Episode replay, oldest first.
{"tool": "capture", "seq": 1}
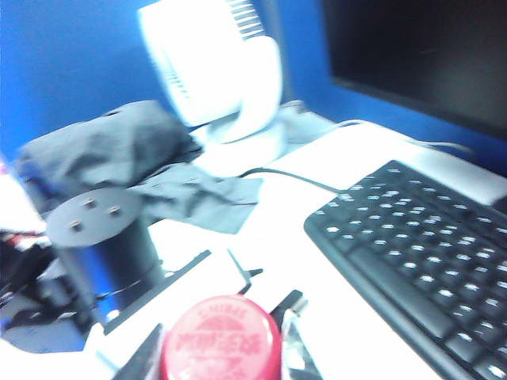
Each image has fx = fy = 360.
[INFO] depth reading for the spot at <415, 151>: 51 cm
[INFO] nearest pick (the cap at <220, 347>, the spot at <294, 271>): the cap at <220, 347>
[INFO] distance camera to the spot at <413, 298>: 31 cm
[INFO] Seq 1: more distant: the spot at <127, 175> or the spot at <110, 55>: the spot at <110, 55>
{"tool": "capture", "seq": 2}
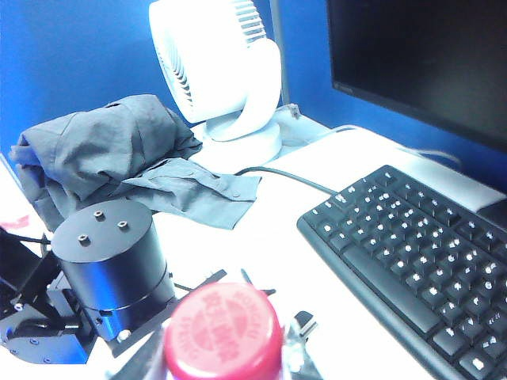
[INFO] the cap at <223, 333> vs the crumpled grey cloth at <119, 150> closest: the cap
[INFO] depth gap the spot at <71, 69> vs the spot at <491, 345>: 34 cm
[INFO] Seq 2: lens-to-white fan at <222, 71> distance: 53 cm
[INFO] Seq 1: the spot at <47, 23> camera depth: 57 cm
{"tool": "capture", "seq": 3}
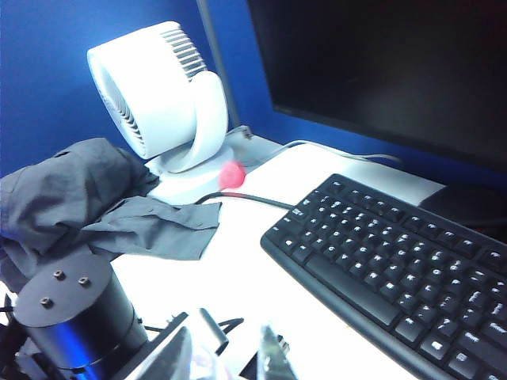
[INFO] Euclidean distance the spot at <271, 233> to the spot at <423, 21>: 28 cm
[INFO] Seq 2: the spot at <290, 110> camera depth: 79 cm
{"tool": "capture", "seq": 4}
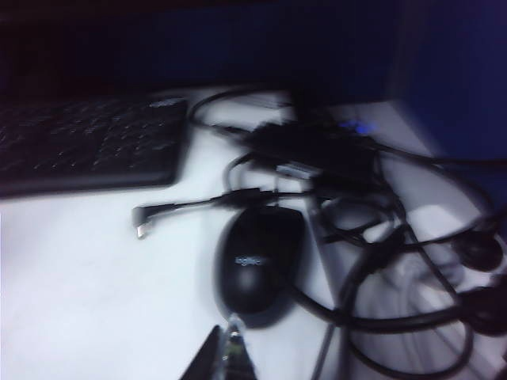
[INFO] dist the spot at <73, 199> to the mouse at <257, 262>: 23 cm
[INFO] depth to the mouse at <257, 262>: 24 cm
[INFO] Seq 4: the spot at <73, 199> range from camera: 36 cm
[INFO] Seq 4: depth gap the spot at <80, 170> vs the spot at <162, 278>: 8 cm
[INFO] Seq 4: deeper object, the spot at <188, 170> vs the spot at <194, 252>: the spot at <188, 170>
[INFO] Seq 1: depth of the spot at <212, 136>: 65 cm
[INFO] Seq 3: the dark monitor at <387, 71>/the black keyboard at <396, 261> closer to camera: the dark monitor
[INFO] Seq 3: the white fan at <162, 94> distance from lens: 53 cm
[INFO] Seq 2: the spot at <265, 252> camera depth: 42 cm
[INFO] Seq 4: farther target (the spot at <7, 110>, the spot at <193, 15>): the spot at <193, 15>
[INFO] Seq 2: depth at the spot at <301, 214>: 45 cm
